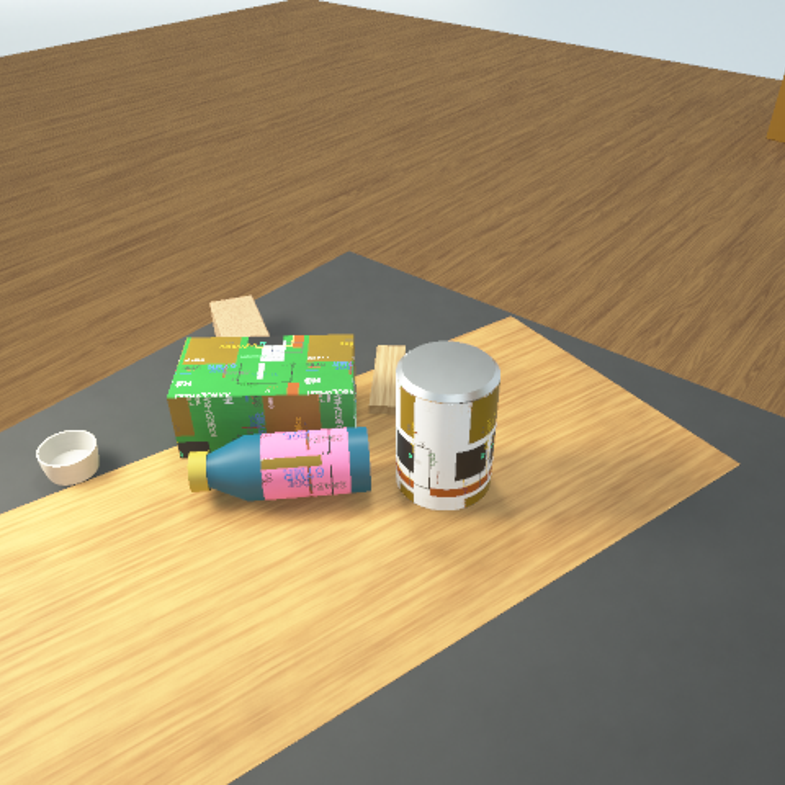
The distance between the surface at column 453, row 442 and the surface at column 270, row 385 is 15.9 centimeters.
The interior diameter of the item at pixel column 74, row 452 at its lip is 4.1 centimeters.
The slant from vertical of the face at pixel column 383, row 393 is 90°.
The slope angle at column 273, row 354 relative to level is 0°.
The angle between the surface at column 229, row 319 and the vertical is 90°.
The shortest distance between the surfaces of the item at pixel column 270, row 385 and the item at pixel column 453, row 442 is 4.0 centimeters.
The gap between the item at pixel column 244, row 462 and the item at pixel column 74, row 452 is 8.2 centimeters.
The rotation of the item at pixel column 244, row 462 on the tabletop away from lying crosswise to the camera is 6°.
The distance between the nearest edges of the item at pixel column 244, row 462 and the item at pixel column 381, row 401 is 6.4 centimeters.
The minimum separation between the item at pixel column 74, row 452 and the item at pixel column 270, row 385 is 6.1 centimeters.
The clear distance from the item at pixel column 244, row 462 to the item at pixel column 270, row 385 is 1.0 centimeters.
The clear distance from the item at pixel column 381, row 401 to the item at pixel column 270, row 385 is 1.1 centimeters.
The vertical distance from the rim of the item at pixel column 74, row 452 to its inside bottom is 1.8 centimeters.
